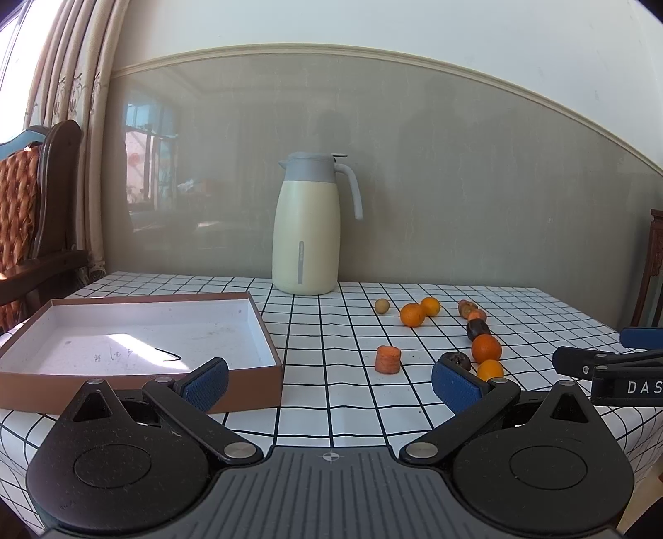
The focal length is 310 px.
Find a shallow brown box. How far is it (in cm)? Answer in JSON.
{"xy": [125, 341], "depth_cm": 34.1}
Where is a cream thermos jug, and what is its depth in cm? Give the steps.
Pixel: (307, 223)
Opposite edges: (312, 294), (323, 153)
Size in pixels = √((323 - 312)² + (294 - 153)²) = 141 px
Physical size ≈ 26.4 cm
Depth = focal length · physical size / size in pixels = 310 · 26.4 / 141 = 58.0 cm
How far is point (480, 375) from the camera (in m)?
0.31
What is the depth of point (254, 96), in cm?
59.9
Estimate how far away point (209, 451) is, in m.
0.06
